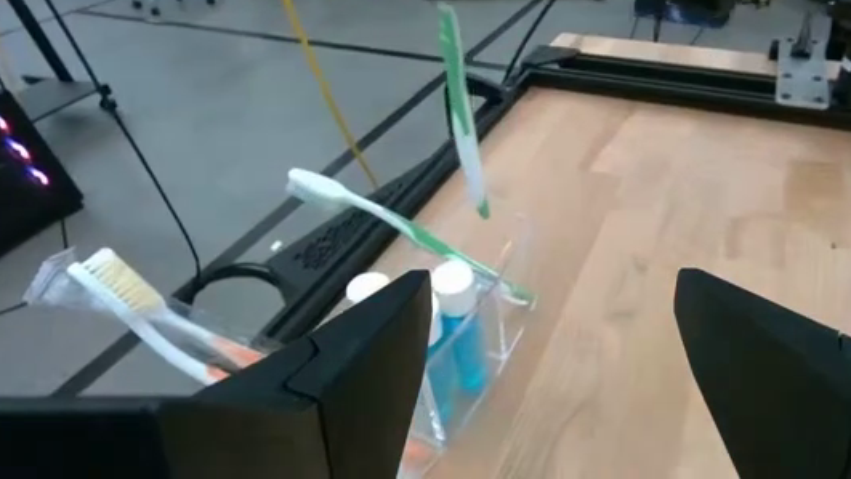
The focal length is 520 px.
Is the toothbrush at pixel x=311, y=188 sitting left or right of the fingertips?
=> left
depth of the toothbrush at pixel x=311, y=188
(Unit: inches)
=> approx. 10.8in
